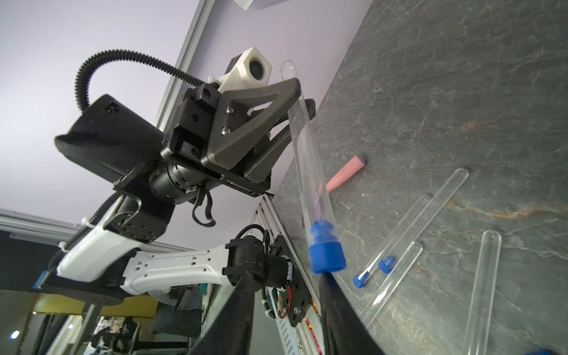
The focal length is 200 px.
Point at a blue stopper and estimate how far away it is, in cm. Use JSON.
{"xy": [326, 250], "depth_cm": 8.8}
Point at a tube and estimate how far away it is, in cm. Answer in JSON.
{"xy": [407, 219], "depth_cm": 27.7}
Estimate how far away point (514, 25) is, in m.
0.252
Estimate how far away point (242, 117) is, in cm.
16.8
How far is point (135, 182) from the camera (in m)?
0.191
